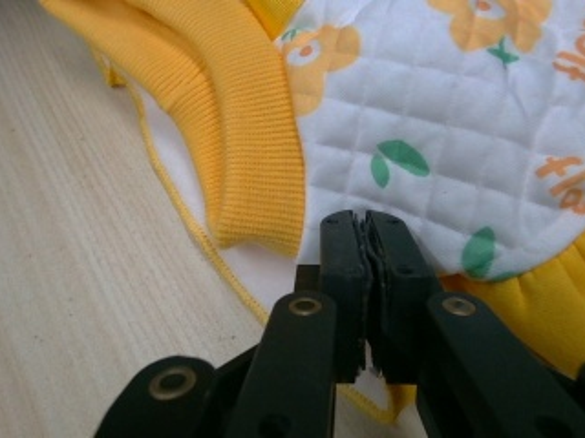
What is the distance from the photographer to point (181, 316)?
0.120m

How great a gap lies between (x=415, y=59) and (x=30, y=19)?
0.163 metres

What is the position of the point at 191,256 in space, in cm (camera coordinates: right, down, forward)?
(-3.1, 1.2, 12.6)

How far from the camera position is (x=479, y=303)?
2.65 inches

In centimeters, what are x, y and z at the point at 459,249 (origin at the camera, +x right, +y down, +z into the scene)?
(3.8, 0.7, 8.7)

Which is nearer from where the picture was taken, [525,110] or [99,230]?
[525,110]

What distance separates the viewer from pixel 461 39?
0.099 meters

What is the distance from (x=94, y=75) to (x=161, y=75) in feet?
0.154

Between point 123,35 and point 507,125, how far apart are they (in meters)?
0.122

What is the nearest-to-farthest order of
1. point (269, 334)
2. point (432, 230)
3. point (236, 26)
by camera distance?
1. point (269, 334)
2. point (432, 230)
3. point (236, 26)

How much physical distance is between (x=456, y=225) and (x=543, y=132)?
0.037 metres

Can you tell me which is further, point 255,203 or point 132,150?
point 132,150

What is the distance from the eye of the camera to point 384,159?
9.1 cm

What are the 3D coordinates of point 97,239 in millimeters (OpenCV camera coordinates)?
(-62, 7, 132)

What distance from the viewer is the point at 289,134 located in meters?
0.109

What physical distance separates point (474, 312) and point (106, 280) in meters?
0.108

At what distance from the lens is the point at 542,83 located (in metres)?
0.096

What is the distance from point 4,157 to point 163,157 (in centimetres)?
5.9

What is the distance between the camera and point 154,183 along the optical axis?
0.137 m

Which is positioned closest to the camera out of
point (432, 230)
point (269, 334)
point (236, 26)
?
point (269, 334)

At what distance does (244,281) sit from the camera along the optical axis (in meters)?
0.121

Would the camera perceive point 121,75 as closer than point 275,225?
No

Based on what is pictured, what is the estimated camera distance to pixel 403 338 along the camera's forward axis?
73 millimetres
